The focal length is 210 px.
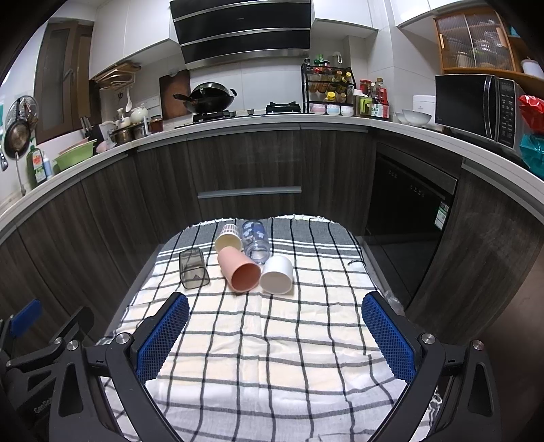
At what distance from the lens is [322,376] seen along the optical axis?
0.265 m

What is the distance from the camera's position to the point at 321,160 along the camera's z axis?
1.007 m

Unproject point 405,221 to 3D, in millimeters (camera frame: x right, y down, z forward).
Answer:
(530, -51, 737)

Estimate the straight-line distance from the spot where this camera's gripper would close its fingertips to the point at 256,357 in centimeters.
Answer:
24.5

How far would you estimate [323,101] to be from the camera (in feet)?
3.644

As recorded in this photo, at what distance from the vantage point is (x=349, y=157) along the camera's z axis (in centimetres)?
99.0

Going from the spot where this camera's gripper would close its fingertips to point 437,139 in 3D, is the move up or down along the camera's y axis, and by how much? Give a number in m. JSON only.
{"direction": "up", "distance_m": 0.315}

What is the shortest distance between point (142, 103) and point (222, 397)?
1.886m

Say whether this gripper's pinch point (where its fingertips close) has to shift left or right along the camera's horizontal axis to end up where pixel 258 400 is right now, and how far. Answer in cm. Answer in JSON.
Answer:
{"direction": "left", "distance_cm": 2.6}

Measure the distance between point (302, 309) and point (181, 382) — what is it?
0.266 m

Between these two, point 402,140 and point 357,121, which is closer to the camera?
point 402,140

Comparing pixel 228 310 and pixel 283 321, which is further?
pixel 228 310

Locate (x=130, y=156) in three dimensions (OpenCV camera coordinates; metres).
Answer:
(-0.833, -0.445, 0.933)

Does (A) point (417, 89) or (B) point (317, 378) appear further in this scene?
(A) point (417, 89)

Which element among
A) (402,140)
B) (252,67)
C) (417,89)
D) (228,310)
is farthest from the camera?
(252,67)

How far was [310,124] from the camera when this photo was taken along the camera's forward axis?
2.973ft

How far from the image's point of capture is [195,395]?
238mm

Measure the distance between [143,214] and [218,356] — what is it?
1.124 metres

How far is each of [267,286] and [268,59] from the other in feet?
4.991

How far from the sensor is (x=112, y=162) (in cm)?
78.9

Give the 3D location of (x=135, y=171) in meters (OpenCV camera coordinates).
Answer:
(-0.828, -0.371, 1.003)

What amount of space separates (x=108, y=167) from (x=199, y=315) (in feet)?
3.032

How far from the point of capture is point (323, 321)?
1.190 ft

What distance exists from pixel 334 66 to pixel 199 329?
1597mm

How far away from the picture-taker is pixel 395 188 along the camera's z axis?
790 mm

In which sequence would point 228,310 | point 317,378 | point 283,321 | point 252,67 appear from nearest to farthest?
point 317,378, point 283,321, point 228,310, point 252,67

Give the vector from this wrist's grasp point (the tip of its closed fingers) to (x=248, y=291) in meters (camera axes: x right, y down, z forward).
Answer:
(-0.059, 0.089, 0.310)
